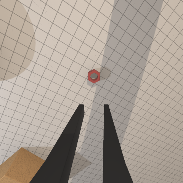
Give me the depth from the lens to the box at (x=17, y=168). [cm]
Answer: 21.4 cm from the camera.
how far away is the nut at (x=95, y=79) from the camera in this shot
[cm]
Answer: It's roughly 19.5 cm from the lens.
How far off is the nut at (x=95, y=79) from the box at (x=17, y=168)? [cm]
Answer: Close to 20.5 cm.
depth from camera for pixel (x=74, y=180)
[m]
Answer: Depth: 0.297 m.
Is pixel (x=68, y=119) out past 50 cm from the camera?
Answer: no
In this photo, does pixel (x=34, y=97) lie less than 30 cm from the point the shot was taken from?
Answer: yes
